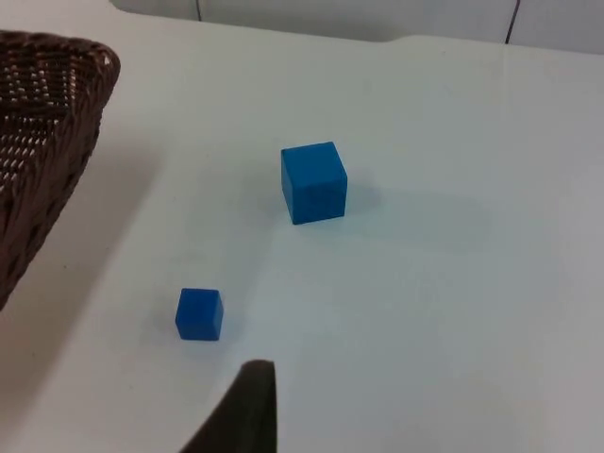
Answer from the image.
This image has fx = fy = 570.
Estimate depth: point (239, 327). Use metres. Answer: About 0.453 m
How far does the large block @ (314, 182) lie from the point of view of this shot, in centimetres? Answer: About 48.7 cm
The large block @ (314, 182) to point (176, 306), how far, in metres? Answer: About 0.154 m
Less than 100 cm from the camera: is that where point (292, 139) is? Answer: Yes
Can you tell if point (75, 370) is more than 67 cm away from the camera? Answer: No
